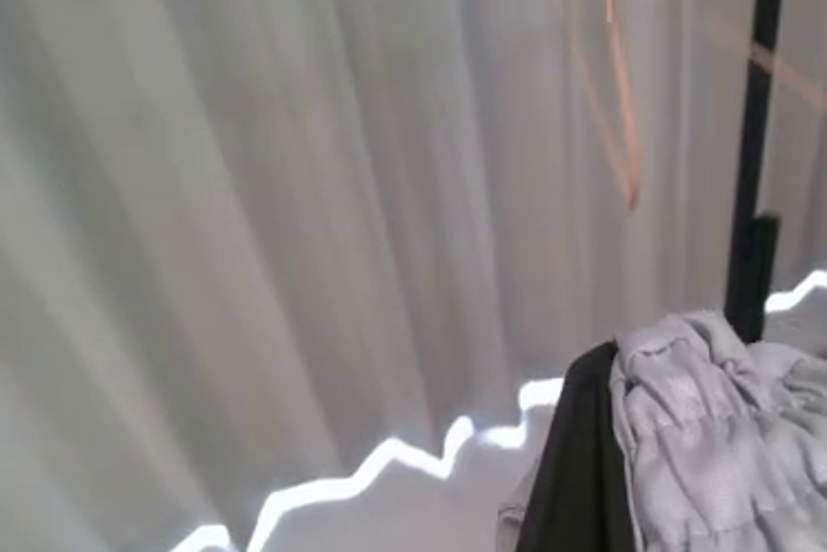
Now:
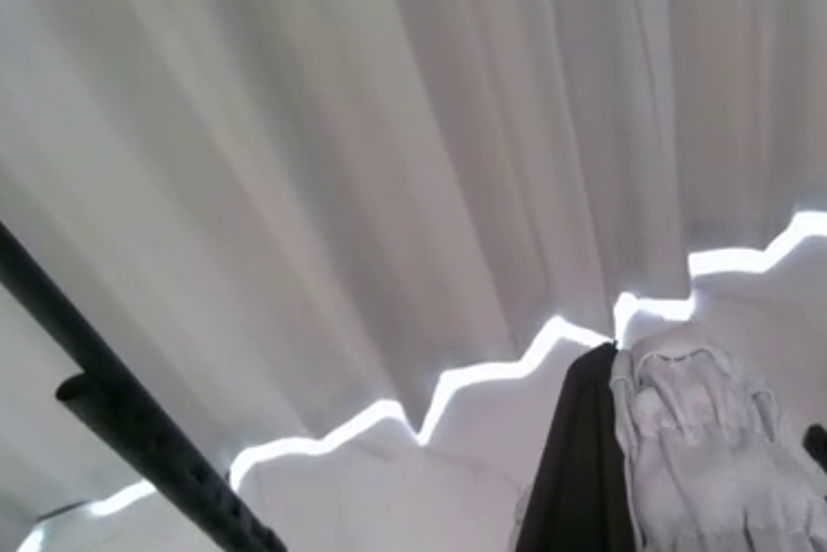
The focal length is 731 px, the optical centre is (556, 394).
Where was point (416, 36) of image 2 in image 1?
[247, 187]
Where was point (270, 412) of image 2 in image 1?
out of view
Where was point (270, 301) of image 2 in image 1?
[82, 437]
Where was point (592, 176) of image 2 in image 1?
[423, 314]
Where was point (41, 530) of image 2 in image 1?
out of view
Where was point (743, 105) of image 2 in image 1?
[563, 252]
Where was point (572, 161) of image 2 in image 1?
[403, 300]
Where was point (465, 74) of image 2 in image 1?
[296, 221]
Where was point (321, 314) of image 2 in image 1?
[140, 449]
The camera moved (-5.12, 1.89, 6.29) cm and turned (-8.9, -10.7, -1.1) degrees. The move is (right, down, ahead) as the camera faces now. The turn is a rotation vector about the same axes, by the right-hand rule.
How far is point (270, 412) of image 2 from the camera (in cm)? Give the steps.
In image 1: out of view, so can't triangulate
Depth ~ 135.8 cm
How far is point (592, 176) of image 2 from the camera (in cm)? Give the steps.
In image 1: (423, 314)
Lens distortion: small
Corrected for the turn = (423, 314) rotated by (8.9, 10.7, 1.1) degrees = (562, 197)
Shift in x = 562 - 592 = -30 px
Pixels from centre = 562 - 556 = 6 px
Depth = (focal length * move right - pixels from centre * move ahead) / shift = (731 * (-5.12) - 6 * 6.29) / (-30) = (-3742.72 - 37.74) / (-30) = -3780.46 / (-30) = 126.0 cm
